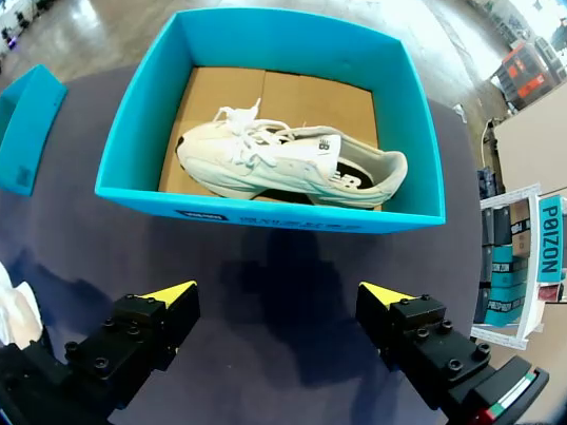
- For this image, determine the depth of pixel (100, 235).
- 0.281 m
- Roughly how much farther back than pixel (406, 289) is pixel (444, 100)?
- 1.112 m
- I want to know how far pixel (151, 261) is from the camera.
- 0.288 m
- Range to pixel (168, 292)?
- 0.089 m
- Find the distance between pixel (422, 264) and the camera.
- 0.335 m
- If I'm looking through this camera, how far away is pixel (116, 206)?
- 0.292 m
